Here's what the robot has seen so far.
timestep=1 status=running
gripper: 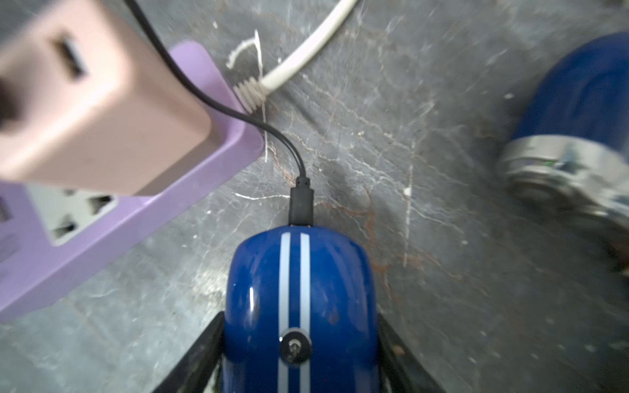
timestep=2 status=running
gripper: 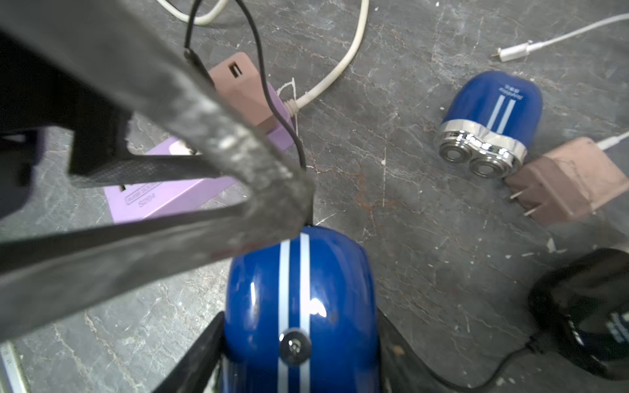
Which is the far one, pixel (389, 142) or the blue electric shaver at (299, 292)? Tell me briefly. That's pixel (389, 142).
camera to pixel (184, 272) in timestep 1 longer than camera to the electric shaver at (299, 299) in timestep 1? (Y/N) Y
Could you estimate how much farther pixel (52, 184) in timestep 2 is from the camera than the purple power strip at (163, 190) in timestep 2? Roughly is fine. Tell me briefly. It's 51 millimetres farther away.
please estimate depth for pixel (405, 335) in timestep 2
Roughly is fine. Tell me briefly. Its depth is about 155 millimetres.
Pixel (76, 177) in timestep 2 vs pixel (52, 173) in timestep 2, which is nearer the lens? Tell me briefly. Pretty sure it's pixel (76, 177) in timestep 2.
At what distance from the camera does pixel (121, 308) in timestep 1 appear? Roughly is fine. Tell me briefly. It's 121 millimetres away.
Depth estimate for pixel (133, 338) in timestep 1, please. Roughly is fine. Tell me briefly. The camera is 120 millimetres from pixel (133, 338) in timestep 1.
